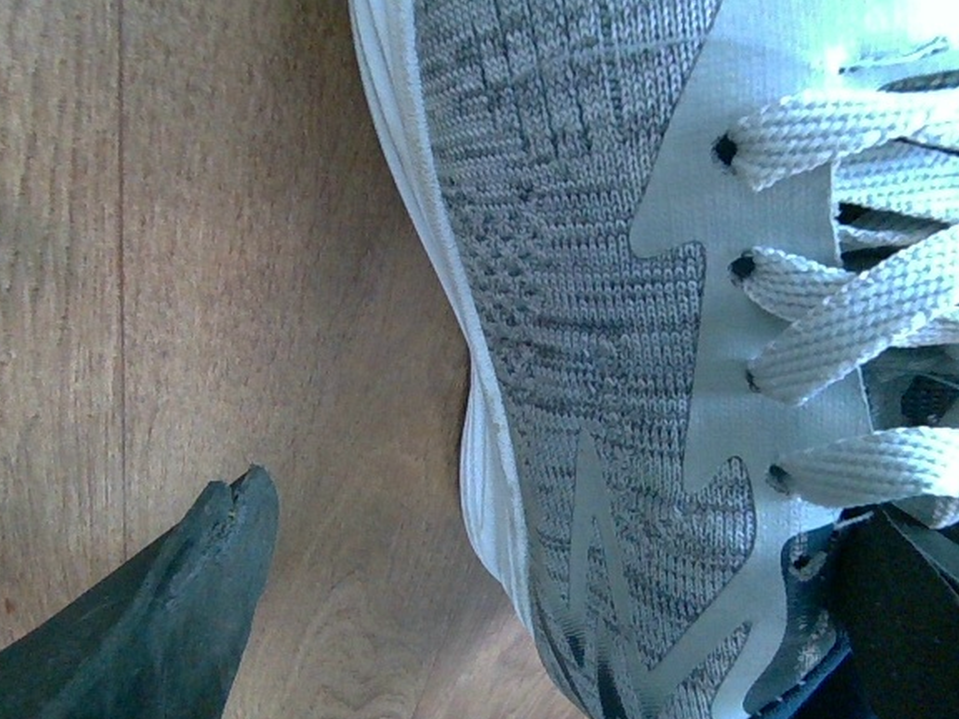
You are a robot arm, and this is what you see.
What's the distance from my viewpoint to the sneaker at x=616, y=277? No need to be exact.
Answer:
Somewhere near 85mm.
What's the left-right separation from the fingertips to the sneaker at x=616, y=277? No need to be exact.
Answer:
Should be 8mm to the right.
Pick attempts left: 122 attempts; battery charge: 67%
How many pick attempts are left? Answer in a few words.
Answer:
122 attempts
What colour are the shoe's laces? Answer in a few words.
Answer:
White or off-white
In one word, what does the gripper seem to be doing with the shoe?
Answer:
Grasping
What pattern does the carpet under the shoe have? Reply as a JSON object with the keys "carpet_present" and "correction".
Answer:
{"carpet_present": false, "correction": "The shoe is on a wood-grain surface, not carpet."}
